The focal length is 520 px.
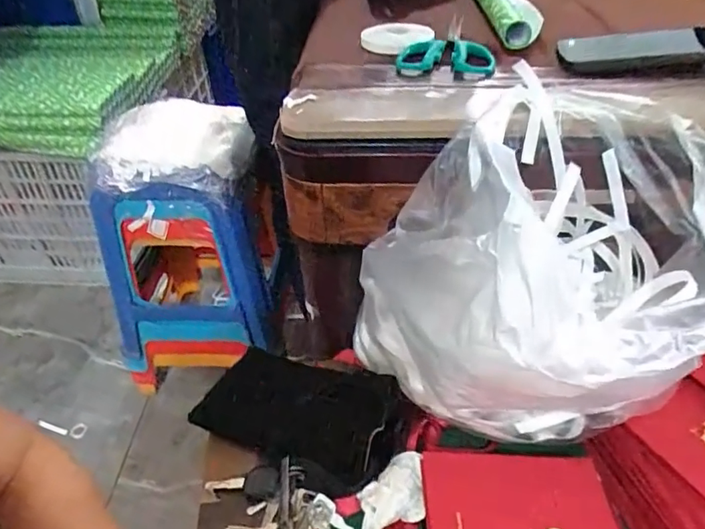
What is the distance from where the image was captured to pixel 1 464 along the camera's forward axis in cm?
34.5

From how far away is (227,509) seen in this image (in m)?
0.463

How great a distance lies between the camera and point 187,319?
1.037m

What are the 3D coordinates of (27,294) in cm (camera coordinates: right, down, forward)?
(-93.0, 8.7, 149.1)

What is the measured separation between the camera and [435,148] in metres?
0.426

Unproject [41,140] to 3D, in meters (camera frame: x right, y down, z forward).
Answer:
(-0.721, -0.286, 1.208)

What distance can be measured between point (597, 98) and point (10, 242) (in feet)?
4.900

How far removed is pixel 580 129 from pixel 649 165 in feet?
0.193

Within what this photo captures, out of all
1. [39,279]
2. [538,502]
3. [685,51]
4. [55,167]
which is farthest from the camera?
[39,279]

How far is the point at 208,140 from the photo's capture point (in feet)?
2.996

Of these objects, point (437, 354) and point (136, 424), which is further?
point (136, 424)

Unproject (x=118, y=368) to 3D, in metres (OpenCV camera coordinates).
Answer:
(-0.545, 0.242, 1.211)

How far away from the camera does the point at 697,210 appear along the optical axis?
330 mm

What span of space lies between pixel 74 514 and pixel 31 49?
1.817 m

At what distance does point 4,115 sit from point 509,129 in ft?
4.033

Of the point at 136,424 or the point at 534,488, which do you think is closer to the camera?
the point at 534,488

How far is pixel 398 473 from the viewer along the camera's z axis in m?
0.439

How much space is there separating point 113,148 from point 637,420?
2.844 ft

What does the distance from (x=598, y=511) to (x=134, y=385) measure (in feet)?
3.392

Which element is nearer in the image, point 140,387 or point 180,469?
point 180,469

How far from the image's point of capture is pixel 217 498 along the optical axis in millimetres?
467

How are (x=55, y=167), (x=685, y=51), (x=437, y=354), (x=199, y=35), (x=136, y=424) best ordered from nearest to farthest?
(x=437, y=354) → (x=685, y=51) → (x=136, y=424) → (x=55, y=167) → (x=199, y=35)

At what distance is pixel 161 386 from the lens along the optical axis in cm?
114.9
